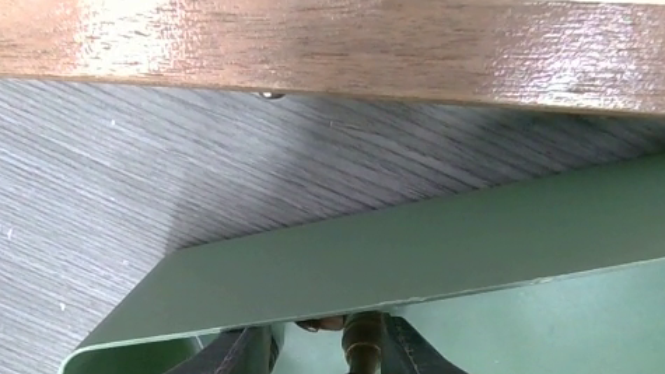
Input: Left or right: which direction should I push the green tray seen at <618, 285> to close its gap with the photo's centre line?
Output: Left
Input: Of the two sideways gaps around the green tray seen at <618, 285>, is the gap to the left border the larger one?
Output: Yes
